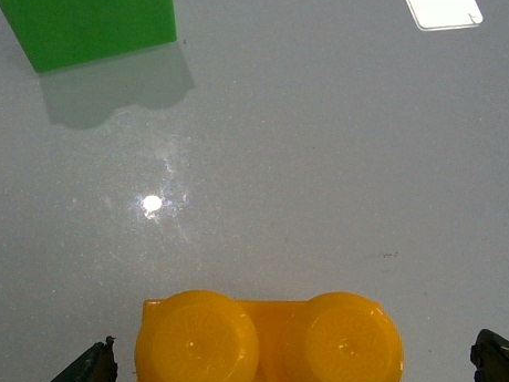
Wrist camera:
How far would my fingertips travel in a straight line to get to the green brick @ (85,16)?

about 146 mm

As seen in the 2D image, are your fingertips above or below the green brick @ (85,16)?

below

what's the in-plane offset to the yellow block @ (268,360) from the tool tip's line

left: 3 mm / down: 6 mm

